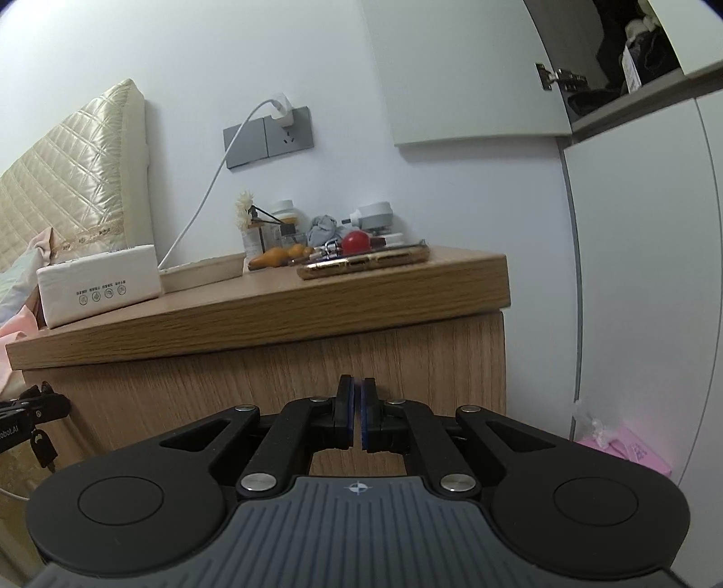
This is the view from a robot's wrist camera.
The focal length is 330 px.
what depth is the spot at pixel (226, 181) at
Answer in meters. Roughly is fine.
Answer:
0.58 meters.
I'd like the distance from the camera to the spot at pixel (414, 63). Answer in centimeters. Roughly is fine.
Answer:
50 centimeters.
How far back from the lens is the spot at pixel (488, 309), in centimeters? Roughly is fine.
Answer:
15 centimeters.
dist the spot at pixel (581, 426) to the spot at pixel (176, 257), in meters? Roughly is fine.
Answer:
0.91 meters.
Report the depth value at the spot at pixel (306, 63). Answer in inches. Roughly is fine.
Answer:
21 inches.
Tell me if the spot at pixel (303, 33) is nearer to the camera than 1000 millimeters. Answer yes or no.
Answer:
Yes.
